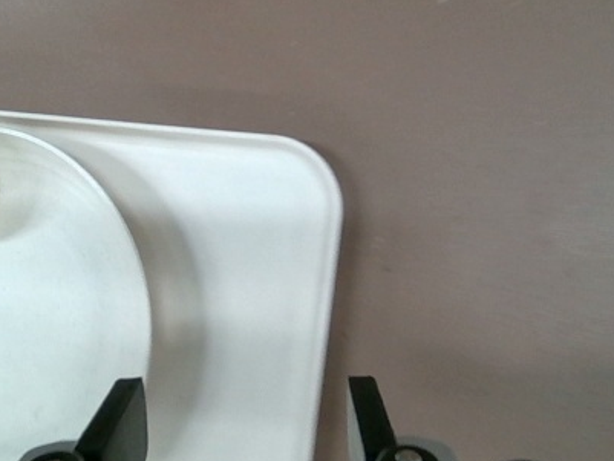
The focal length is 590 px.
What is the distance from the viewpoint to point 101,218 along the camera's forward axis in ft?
0.990

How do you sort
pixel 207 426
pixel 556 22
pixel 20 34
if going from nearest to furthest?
pixel 556 22 → pixel 207 426 → pixel 20 34

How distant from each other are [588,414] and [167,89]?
0.247m

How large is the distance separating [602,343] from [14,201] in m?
0.294

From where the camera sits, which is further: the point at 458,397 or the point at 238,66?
the point at 238,66

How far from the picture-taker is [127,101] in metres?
0.304

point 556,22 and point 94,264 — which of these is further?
point 94,264

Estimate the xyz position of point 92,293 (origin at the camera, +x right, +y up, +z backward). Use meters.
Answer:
(-0.110, -0.032, -0.301)

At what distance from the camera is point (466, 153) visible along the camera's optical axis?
0.896 feet

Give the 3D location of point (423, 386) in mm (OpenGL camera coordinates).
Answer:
(52, -70, -274)

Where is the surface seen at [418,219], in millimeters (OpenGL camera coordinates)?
(51, 5, -276)

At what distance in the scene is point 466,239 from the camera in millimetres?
272

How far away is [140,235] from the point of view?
0.298 m

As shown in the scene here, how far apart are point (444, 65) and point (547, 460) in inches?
7.10

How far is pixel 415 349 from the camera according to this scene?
0.275 metres

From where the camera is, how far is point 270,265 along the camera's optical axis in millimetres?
285

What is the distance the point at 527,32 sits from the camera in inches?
10.60

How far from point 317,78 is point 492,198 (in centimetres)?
10.0

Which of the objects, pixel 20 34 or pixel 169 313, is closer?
pixel 169 313

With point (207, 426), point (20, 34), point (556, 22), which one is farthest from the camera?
point (20, 34)

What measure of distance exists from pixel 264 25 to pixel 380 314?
0.502 ft

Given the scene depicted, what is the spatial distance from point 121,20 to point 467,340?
0.237 m

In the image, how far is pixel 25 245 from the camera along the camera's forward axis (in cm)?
30.9
